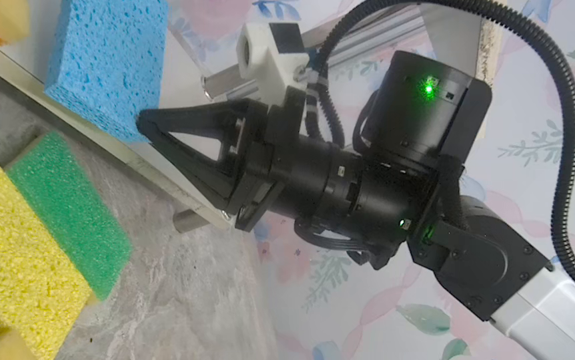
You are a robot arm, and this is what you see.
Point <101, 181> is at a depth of 0.421 m.
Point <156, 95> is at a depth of 0.330 m.
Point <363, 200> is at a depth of 0.322 m.
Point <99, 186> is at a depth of 0.416 m.
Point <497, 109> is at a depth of 0.853 m.
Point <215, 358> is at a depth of 0.527 m.
